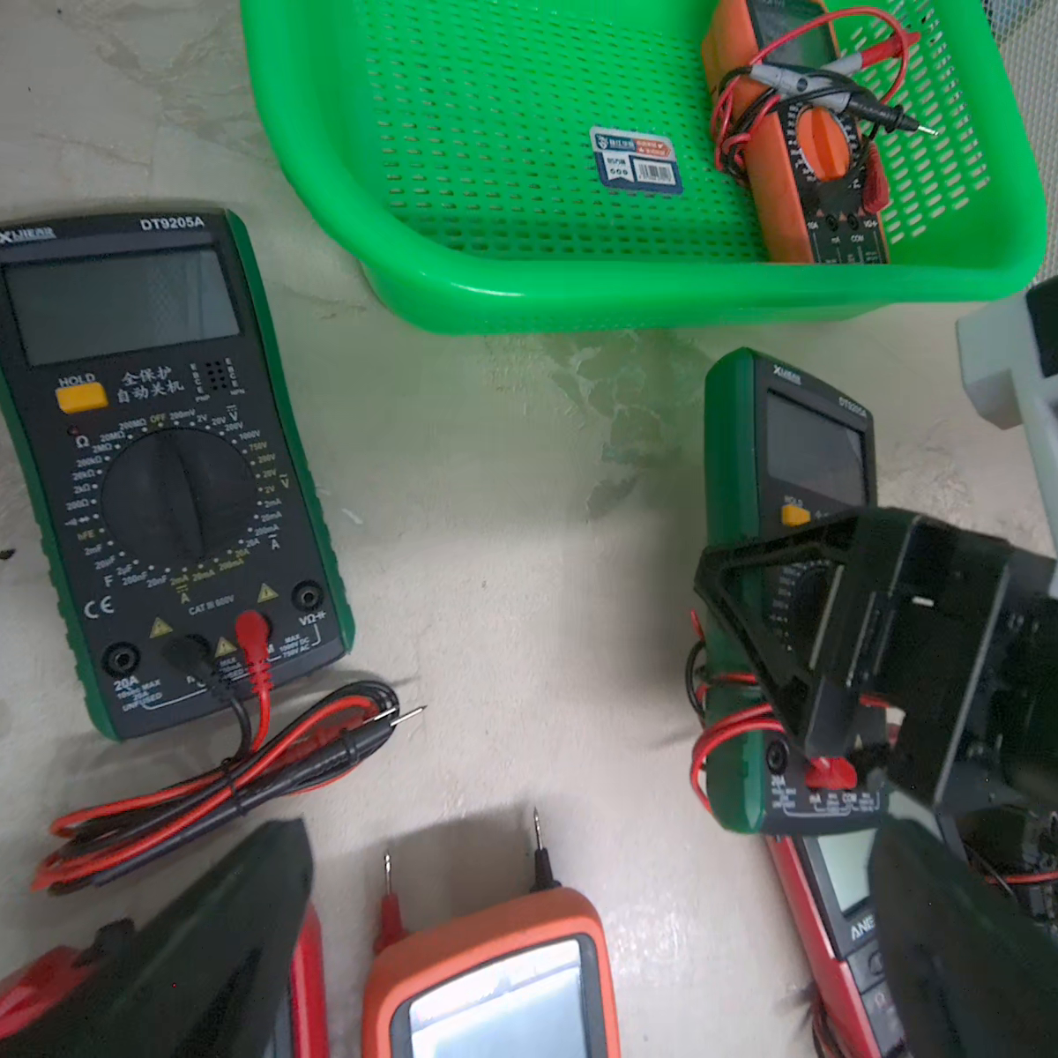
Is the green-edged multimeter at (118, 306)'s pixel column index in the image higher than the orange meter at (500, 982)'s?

No.

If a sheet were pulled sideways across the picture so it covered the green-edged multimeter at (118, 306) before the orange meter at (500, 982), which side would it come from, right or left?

Left.

